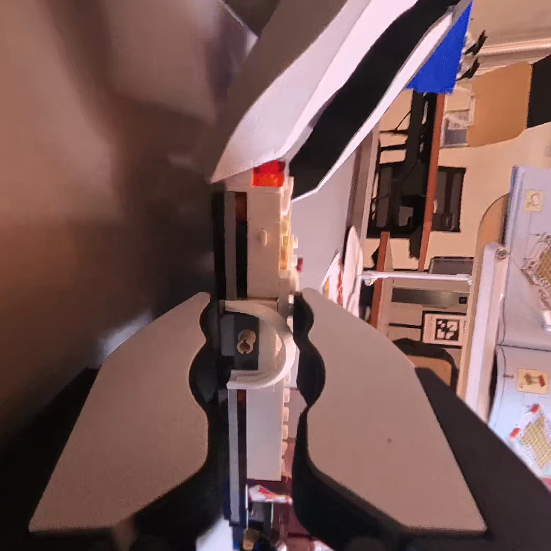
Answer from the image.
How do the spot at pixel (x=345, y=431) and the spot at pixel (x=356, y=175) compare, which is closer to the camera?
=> spot at pixel (x=345, y=431)
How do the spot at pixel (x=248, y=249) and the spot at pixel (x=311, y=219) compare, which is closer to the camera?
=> spot at pixel (x=248, y=249)
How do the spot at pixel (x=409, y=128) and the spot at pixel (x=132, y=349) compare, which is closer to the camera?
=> spot at pixel (x=132, y=349)
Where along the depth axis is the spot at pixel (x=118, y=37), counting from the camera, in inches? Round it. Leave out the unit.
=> 4
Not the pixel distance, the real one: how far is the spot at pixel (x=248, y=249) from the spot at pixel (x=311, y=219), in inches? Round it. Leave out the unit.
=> 8
